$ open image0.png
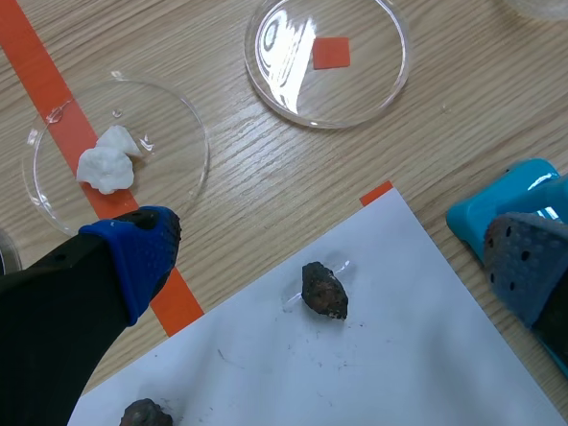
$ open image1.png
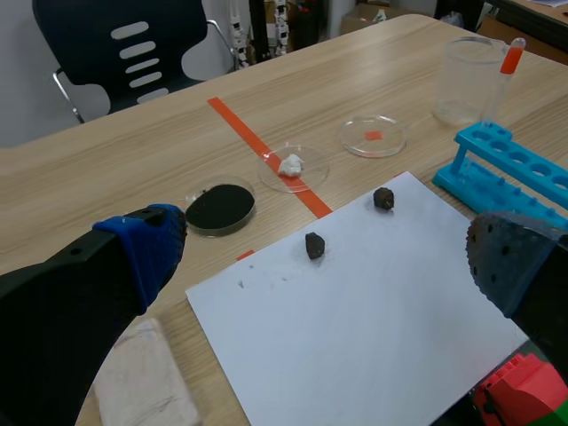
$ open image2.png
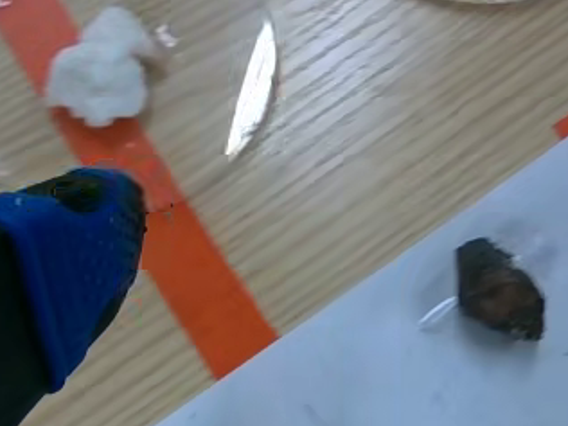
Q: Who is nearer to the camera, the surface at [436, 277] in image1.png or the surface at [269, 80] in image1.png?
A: the surface at [436, 277] in image1.png
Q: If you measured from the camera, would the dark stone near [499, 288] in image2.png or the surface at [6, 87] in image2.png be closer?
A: the dark stone near [499, 288] in image2.png
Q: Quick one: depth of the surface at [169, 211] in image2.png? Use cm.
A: 20.0 cm
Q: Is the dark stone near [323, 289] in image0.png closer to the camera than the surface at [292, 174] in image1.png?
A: yep
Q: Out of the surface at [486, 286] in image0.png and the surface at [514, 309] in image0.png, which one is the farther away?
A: the surface at [486, 286] in image0.png
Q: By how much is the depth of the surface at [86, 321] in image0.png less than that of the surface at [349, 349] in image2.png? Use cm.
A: 10.8 cm
